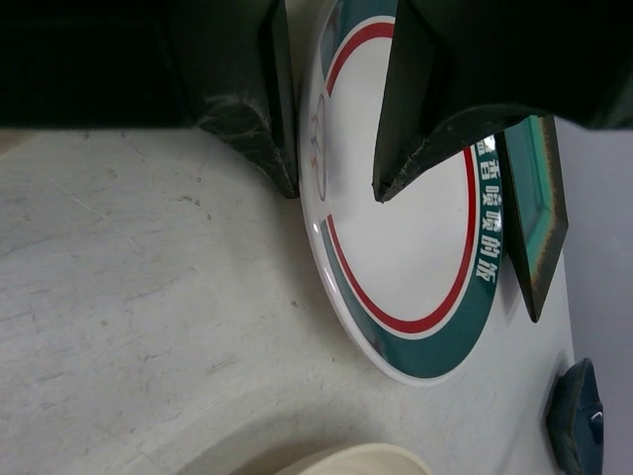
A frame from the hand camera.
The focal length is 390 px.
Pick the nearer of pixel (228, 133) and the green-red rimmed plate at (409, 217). Pixel (228, 133).
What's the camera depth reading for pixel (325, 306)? Pixel (325, 306) sits about 16.5 centimeters away.
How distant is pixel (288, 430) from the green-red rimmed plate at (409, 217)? Approximately 11.7 centimeters.
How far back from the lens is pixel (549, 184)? Maybe 43.9 centimeters.
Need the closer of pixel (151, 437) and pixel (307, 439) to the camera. Going with pixel (151, 437).
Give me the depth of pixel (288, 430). About 14.5 centimeters.
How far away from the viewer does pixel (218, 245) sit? It's roughly 12.8 centimeters from the lens.
